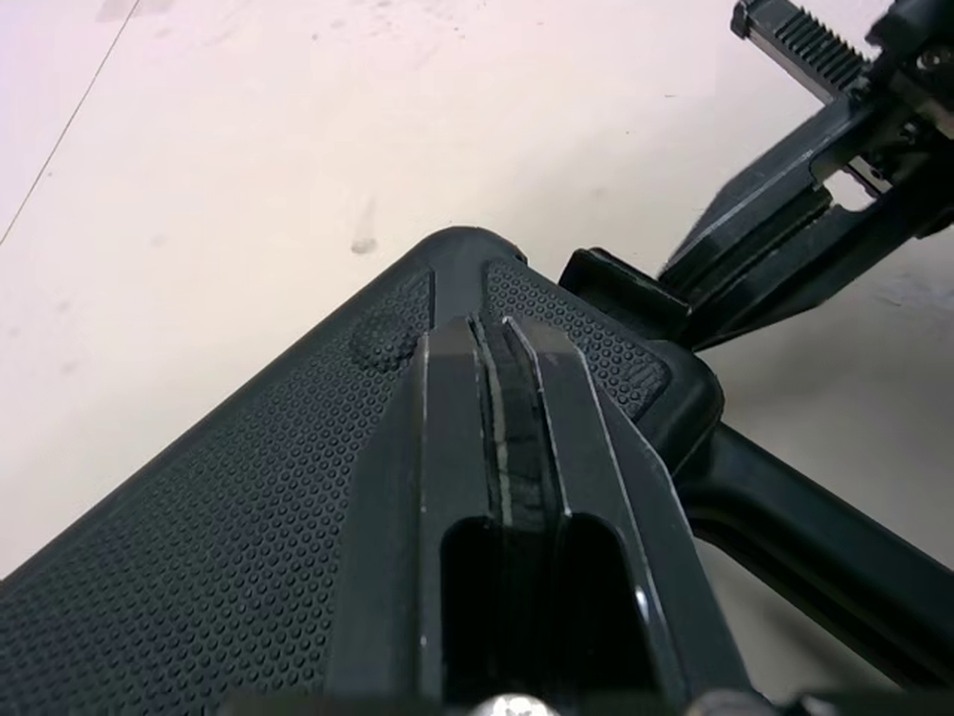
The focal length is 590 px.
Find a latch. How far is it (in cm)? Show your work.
Pixel: (625, 288)
Opposite edges: (570, 260), (683, 328)
Size in the image = sqrt((683 - 570)**2 + (328 - 260)**2) = 132 px
Actual size ~ 3.0 cm
Depth = focal length * actual size / size in the image = 590 * 3.0 / 132 = 13.4 cm
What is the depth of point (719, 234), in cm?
13.5
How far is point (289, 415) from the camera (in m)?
0.11
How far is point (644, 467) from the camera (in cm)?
6.3
